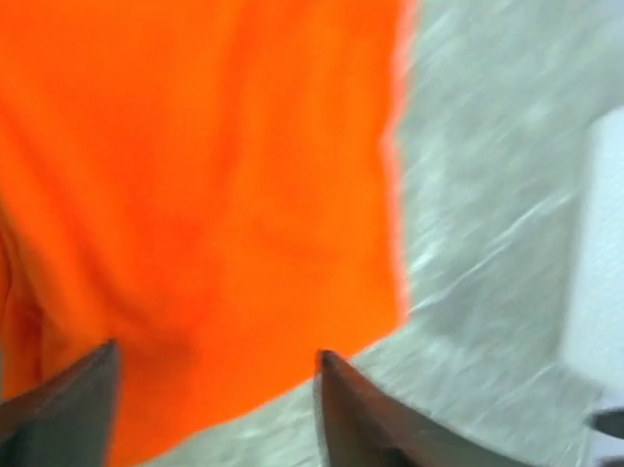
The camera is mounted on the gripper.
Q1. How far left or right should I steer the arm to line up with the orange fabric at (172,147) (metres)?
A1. left: 0.024 m

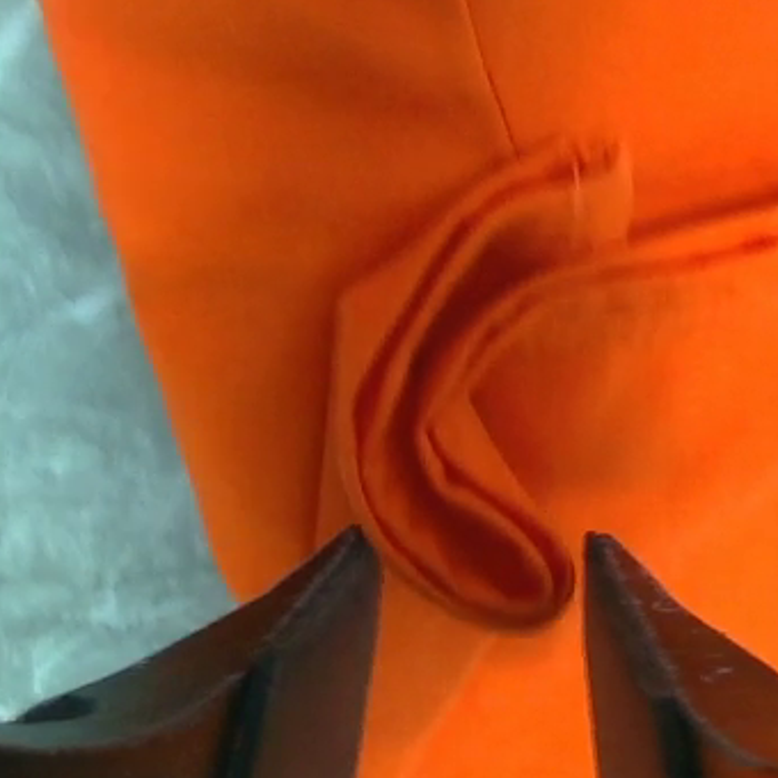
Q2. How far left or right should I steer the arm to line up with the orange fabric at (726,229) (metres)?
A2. right: 0.043 m

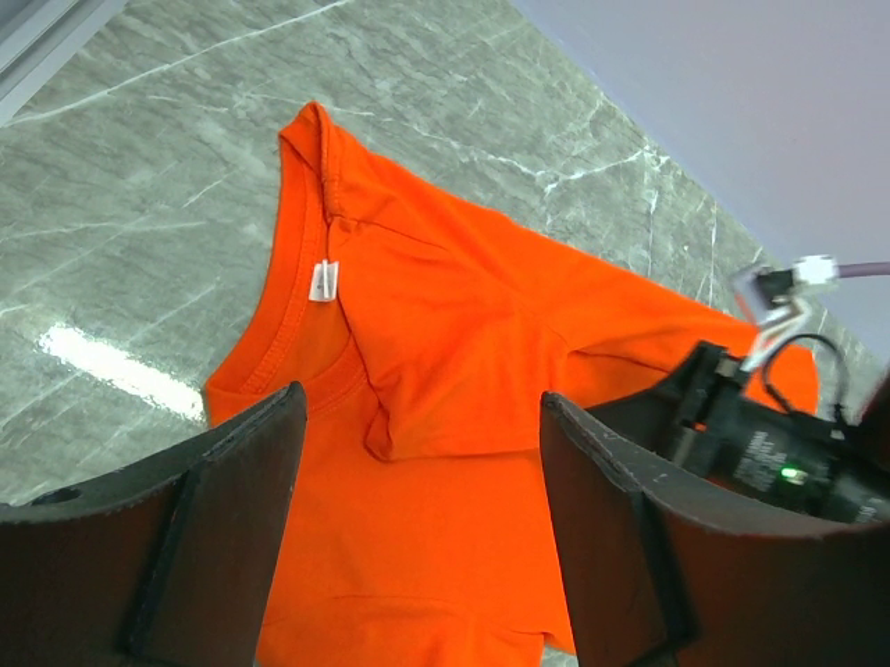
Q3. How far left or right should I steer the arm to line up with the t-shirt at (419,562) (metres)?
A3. left: 0.010 m

